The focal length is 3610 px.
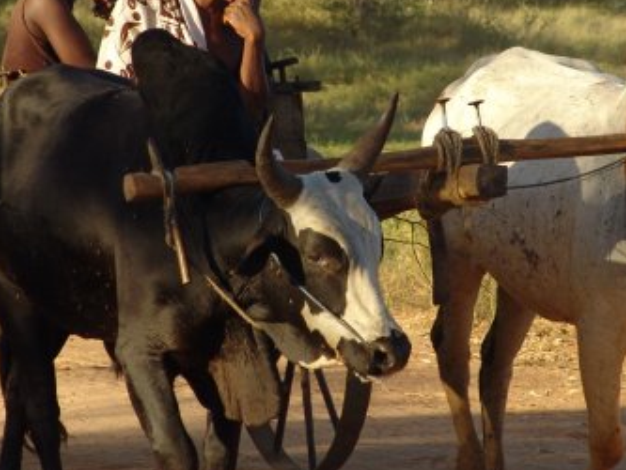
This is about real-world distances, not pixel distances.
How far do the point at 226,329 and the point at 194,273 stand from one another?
10.7 inches

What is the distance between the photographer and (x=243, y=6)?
37.6ft

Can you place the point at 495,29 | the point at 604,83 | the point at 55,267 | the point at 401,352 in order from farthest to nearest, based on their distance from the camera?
the point at 495,29, the point at 604,83, the point at 55,267, the point at 401,352

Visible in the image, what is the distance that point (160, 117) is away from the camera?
1043 centimetres

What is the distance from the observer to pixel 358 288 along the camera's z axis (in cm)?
937

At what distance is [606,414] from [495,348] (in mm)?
1924

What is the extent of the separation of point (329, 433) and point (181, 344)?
500cm

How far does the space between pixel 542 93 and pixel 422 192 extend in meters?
2.75

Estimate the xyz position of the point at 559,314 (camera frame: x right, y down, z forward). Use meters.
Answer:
(0.82, 0.26, 11.98)

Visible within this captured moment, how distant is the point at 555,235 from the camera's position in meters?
11.8

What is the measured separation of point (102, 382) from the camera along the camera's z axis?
56.8 feet

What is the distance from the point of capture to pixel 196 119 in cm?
1041

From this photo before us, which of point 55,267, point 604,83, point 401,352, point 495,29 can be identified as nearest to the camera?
point 401,352

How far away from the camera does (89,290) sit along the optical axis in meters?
10.8

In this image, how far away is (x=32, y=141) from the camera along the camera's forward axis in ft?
36.6

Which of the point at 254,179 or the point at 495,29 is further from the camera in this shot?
the point at 495,29

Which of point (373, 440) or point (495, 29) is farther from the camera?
point (495, 29)

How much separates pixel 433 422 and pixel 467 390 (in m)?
2.65

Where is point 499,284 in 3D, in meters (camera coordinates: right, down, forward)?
(0.67, 0.18, 13.02)

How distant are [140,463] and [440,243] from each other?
201 centimetres

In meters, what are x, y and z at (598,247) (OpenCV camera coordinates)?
(0.90, 0.04, 11.35)

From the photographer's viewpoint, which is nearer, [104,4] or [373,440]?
[104,4]

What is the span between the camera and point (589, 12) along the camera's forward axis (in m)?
64.5
